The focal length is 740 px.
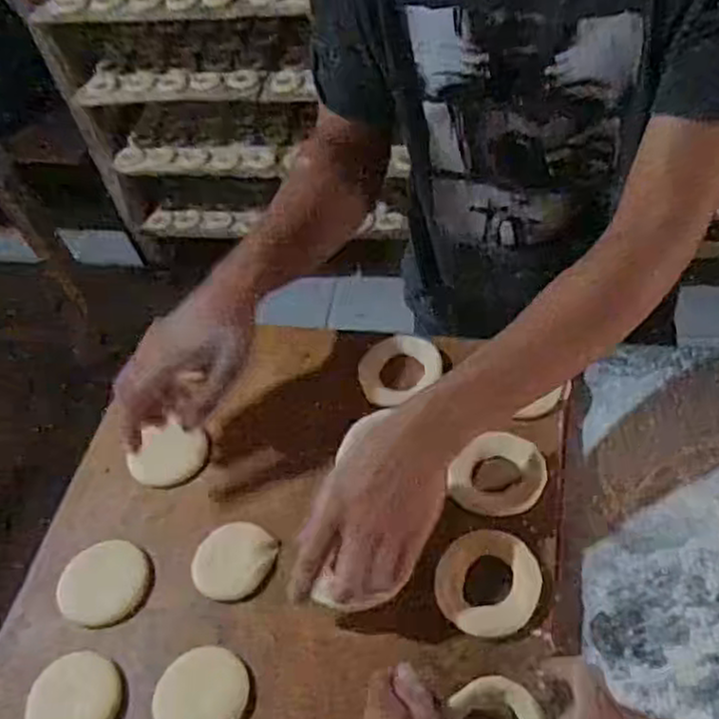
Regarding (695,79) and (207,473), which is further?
(207,473)

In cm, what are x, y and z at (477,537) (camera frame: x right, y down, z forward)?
(9.2, 13.9, 56.4)

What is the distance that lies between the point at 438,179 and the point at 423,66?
10.5cm

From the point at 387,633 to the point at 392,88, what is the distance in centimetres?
46.6

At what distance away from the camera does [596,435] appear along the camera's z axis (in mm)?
641

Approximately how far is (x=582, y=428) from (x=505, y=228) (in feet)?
0.690

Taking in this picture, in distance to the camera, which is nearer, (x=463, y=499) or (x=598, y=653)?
(x=598, y=653)

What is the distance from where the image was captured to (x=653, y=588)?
550mm

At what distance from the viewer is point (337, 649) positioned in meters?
0.540

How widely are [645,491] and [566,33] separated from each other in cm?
37.2

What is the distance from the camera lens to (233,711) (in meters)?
0.526

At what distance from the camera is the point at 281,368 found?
2.339 ft

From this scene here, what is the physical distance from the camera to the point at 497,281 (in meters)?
0.762

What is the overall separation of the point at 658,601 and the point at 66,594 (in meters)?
0.462

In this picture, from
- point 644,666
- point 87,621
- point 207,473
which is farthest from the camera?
point 207,473

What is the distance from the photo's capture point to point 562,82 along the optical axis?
1.940 ft

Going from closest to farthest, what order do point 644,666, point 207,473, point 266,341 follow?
1. point 644,666
2. point 207,473
3. point 266,341

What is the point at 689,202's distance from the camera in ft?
1.826

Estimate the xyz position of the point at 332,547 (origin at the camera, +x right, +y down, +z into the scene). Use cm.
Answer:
(-1.8, 13.2, 51.5)

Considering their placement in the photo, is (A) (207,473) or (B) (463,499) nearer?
(B) (463,499)

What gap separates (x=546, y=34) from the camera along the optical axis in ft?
1.890

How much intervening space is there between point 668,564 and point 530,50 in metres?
0.422

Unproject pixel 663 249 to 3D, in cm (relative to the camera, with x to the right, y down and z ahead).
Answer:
(23.9, -8.6, 56.7)
